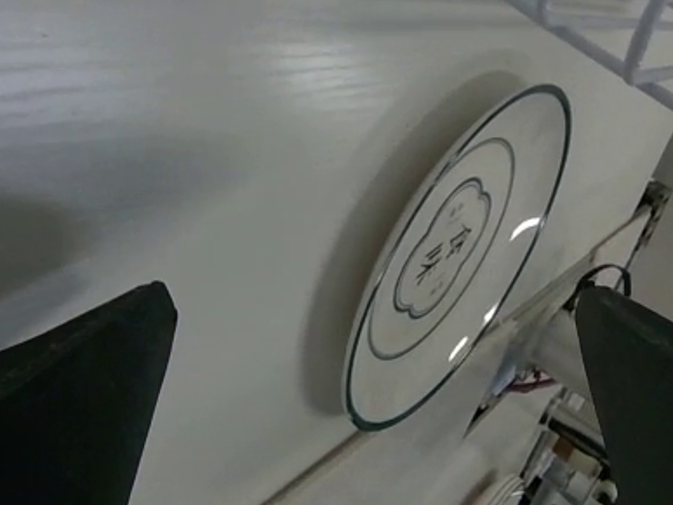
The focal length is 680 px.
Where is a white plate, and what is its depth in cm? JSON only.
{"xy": [461, 239], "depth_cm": 34.0}
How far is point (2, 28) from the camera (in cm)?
11.3
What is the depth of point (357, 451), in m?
0.352
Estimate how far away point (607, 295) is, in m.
0.131
